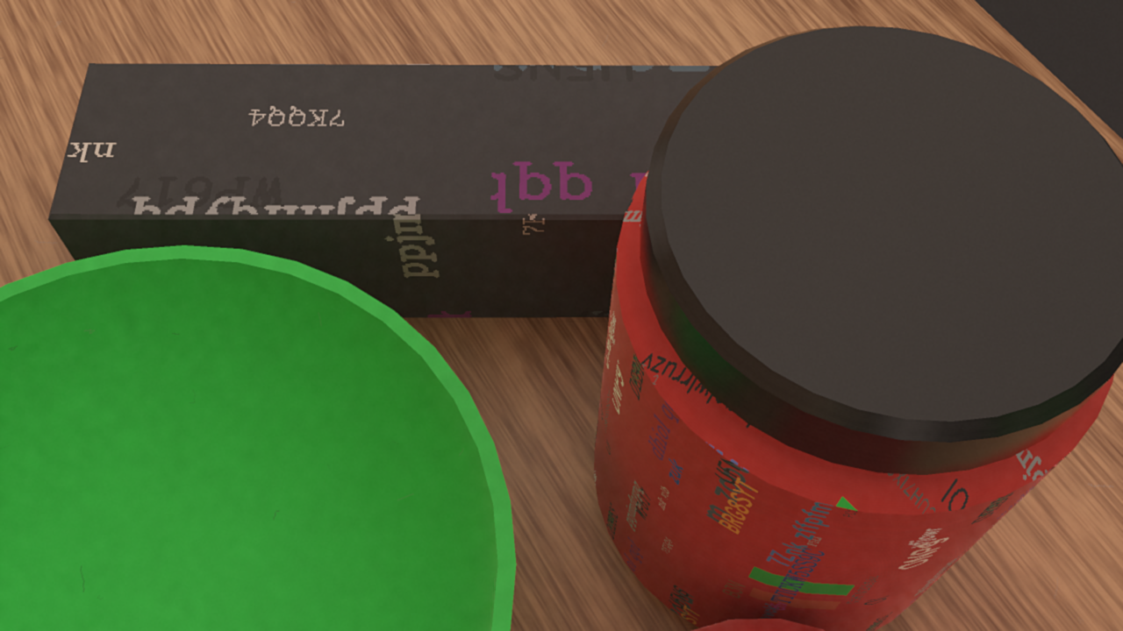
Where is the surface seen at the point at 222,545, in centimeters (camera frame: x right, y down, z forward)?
(-7.1, 4.8, 23.5)

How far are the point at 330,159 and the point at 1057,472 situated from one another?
0.575 feet

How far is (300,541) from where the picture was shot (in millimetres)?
236

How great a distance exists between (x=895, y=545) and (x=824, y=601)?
3.0cm

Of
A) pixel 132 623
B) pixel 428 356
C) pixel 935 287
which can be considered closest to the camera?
pixel 935 287

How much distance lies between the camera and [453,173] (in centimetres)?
23.8

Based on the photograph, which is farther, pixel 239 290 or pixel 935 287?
pixel 239 290

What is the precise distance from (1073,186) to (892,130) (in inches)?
1.04

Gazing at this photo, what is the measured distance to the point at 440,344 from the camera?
0.869ft

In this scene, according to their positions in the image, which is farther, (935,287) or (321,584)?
(321,584)

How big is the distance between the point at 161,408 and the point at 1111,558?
8.09 inches

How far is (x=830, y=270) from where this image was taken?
0.153 m

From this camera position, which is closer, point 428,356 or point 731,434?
point 731,434

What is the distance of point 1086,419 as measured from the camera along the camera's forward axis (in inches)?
6.43

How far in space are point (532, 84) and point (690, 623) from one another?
122 mm

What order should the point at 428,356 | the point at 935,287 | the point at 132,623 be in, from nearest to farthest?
the point at 935,287 < the point at 428,356 < the point at 132,623

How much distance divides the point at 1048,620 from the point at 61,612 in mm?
203

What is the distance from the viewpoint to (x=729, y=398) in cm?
15.4

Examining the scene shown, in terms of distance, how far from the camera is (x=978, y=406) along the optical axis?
143mm

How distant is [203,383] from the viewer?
23.6 centimetres

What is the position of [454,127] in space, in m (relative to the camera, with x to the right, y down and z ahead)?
(-0.023, -0.041, 0.244)

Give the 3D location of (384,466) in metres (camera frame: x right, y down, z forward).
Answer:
(-0.036, 0.031, 0.230)

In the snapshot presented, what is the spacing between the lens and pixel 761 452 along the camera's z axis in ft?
0.519
